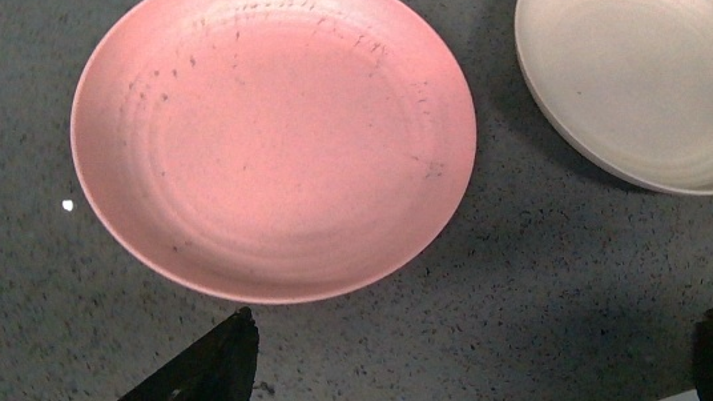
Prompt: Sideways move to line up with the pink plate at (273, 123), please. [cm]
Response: My estimate is 10.4 centimetres left.

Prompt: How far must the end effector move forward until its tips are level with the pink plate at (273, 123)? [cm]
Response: Around 24.2 centimetres forward.

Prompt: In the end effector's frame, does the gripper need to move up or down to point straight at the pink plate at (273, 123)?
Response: Move the gripper down.

